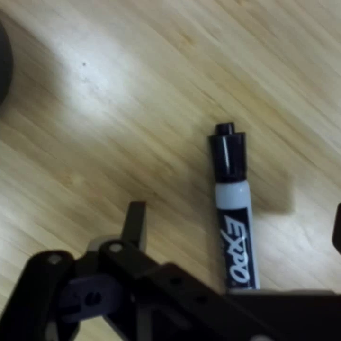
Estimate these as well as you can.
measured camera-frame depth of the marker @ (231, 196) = 0.158 metres
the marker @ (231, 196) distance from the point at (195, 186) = 0.024 metres
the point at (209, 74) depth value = 0.169 metres
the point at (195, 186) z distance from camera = 0.176 metres
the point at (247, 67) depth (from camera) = 0.170 metres
